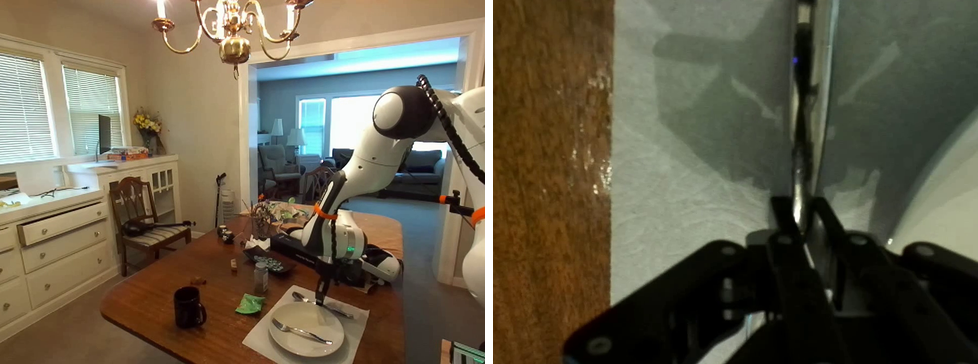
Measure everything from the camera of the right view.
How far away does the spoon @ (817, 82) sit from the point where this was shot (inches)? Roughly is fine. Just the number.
6
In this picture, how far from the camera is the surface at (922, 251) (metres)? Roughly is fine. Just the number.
0.12
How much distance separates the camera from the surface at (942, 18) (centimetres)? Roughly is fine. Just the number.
14
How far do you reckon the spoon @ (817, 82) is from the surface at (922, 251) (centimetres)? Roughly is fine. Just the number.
7
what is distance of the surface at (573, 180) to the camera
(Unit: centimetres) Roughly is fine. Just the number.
16
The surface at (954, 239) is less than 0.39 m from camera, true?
yes
